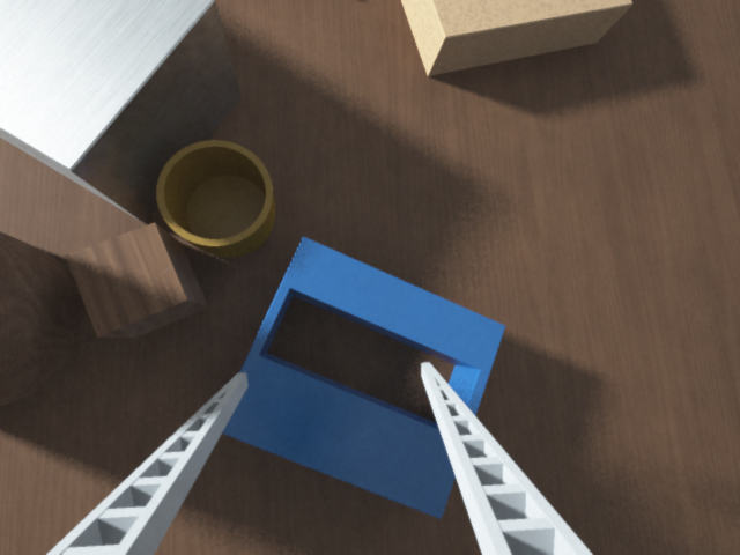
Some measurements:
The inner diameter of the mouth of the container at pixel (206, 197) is 0.054 m.
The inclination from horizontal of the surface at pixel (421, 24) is 90°.
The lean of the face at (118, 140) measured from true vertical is 0°.
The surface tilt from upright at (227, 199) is 90°.
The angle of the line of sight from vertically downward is 12°.
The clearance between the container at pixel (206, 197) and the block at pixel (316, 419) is 0.023 m.
